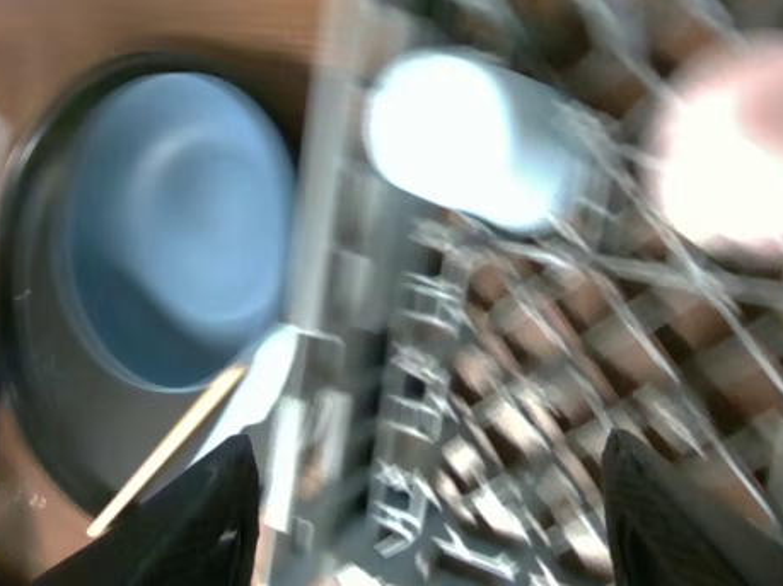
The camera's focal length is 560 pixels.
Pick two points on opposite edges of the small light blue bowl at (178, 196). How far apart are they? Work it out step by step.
Actual span ≈ 20.2 cm
Edge pixels: (158, 391), (190, 74)
Span in pixels = √((190 - 158)² + (391 - 74)²) = 319 px
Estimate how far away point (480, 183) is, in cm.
21.2
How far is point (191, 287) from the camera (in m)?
0.403
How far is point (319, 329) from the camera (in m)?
0.263
